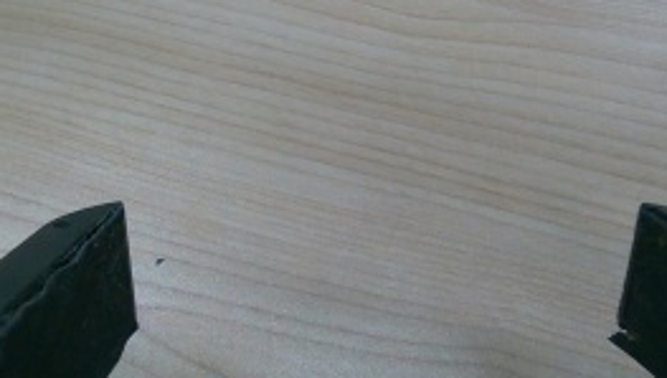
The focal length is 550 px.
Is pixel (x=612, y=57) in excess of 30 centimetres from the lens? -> Nope
